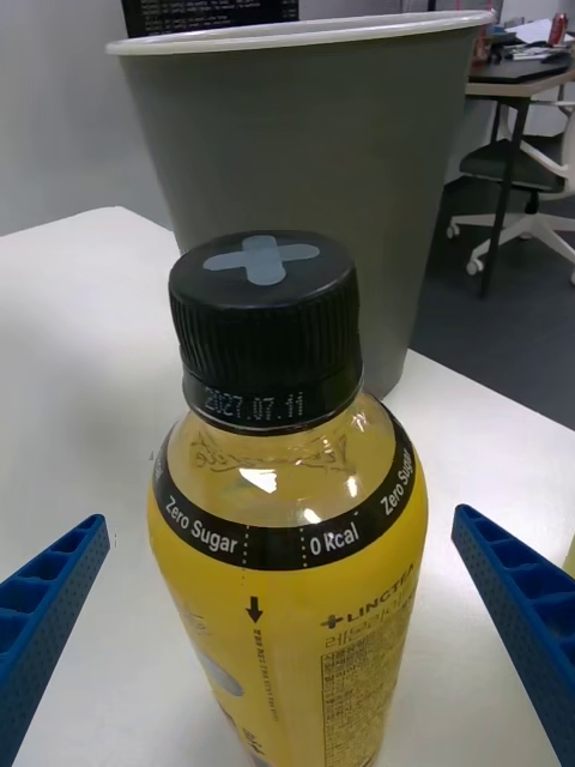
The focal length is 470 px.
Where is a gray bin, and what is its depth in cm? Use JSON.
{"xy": [364, 134], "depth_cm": 21.4}
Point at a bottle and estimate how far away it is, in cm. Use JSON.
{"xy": [292, 533], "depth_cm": 8.2}
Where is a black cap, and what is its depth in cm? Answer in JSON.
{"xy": [266, 331], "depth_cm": 6.7}
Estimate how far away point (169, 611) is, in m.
0.24
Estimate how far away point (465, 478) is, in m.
0.30
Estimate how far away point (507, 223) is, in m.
2.15
